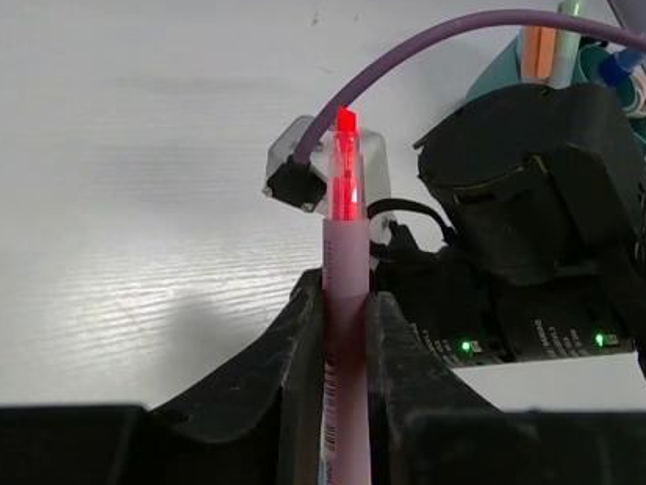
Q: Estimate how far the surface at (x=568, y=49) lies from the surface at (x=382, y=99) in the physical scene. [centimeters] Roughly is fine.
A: ~16 centimeters
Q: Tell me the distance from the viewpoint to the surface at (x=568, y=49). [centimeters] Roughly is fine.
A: ~44 centimeters
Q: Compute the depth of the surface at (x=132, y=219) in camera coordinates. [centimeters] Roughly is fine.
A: ~39 centimeters
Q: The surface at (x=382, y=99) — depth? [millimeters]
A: ~519 millimeters
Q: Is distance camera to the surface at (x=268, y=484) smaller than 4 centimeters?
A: No
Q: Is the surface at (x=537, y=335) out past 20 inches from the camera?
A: No
